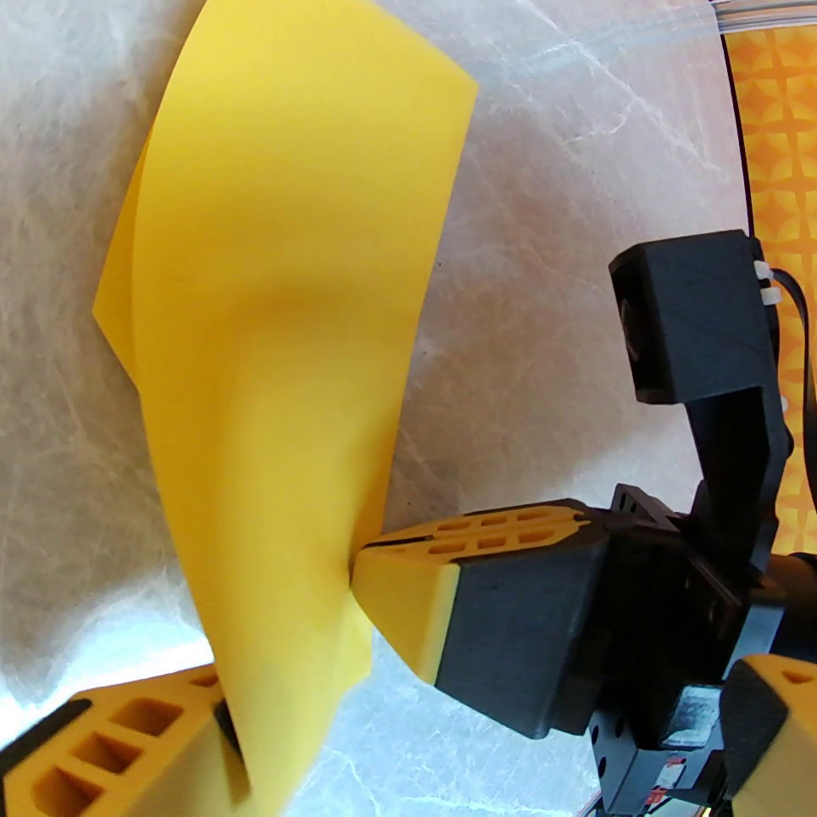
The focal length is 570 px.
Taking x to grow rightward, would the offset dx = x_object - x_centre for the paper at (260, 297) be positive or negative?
negative
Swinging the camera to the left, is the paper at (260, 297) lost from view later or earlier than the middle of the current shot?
later
